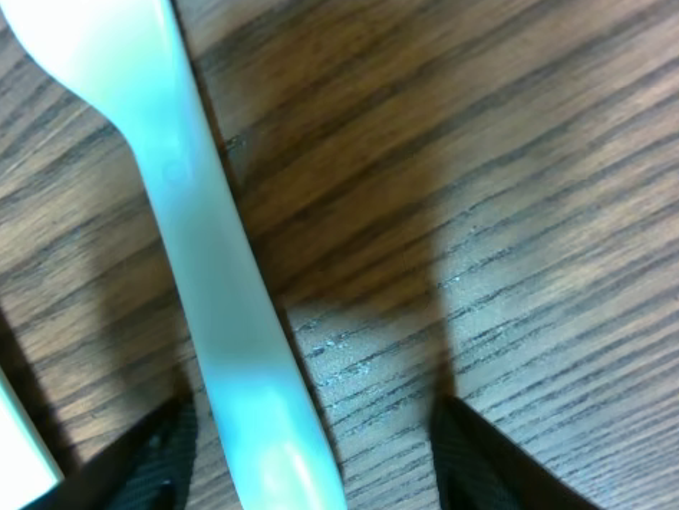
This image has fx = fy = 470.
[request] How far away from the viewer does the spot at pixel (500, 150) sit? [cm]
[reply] ~7.6 cm
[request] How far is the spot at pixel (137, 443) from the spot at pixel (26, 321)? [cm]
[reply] ~3.4 cm
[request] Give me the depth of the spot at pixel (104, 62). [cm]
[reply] ~6.5 cm
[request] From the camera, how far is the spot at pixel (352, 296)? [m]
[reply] ~0.085 m
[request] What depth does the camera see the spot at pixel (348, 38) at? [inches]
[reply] ~2.6 in
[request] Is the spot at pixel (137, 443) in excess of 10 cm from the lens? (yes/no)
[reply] no
